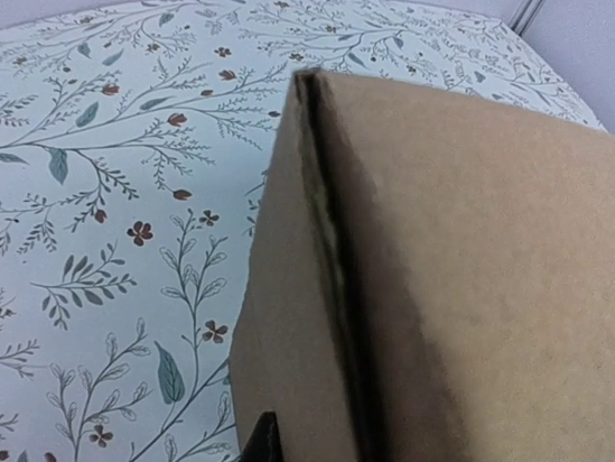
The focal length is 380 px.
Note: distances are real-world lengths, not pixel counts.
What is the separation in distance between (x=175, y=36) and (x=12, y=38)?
0.641 ft

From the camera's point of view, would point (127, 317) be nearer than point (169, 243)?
Yes

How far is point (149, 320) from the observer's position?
19.9 cm

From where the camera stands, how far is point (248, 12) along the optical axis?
0.395m

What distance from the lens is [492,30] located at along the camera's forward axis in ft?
1.887

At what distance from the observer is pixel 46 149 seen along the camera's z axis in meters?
0.239

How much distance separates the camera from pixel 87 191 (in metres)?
0.231

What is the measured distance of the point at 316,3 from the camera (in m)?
0.444

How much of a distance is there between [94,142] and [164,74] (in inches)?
3.83

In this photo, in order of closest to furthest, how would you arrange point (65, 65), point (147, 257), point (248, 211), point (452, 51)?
point (147, 257), point (248, 211), point (65, 65), point (452, 51)

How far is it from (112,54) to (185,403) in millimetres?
317

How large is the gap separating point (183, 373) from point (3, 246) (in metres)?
0.147

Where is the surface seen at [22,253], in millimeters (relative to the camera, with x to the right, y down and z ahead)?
(-180, 14, 196)

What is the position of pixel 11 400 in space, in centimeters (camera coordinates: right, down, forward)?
(-16.2, 9.3, 15.2)

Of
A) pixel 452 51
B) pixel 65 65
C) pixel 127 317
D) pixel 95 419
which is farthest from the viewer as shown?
pixel 452 51

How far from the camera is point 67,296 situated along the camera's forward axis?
0.192 metres

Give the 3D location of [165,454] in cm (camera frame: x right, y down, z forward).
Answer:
(-7.2, 11.5, 16.4)

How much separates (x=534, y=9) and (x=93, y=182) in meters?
0.839

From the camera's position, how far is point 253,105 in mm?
308

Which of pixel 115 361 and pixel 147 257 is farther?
pixel 147 257

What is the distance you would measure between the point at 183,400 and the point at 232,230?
0.110 meters

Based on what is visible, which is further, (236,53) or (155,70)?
(236,53)

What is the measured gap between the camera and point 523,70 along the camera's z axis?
0.514 m
